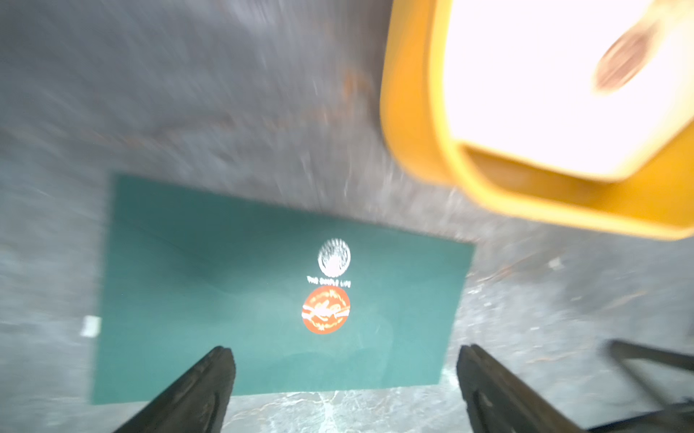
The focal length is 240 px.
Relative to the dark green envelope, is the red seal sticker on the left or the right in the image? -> right
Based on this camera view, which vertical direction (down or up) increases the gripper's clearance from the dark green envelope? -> down
